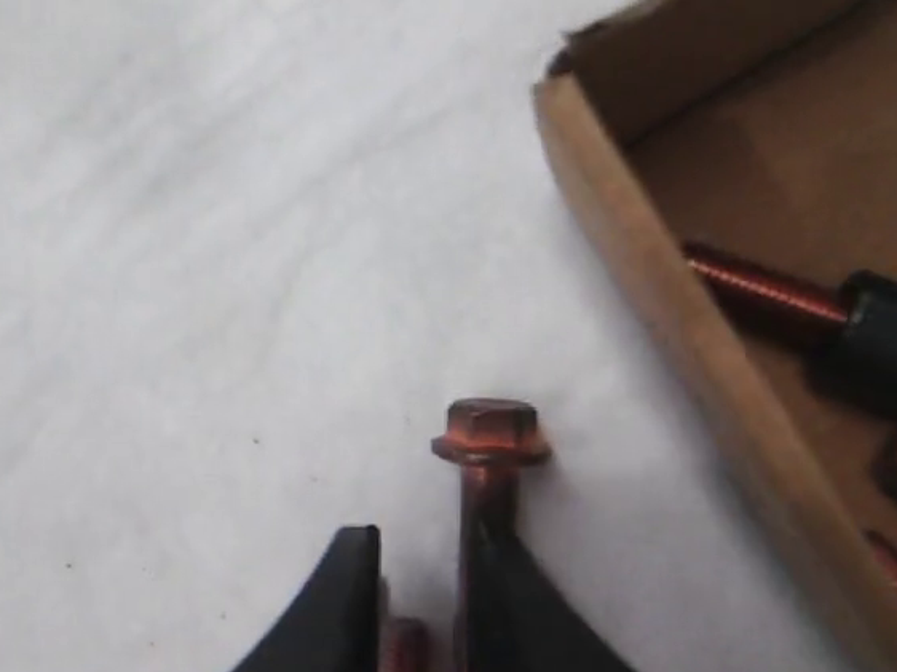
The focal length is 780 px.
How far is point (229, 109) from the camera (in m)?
0.153
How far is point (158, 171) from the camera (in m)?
0.155
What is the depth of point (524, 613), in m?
0.085
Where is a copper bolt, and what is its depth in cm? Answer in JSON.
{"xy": [802, 315], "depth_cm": 12.5}
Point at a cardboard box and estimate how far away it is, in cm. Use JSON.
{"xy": [749, 126], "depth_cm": 13.6}
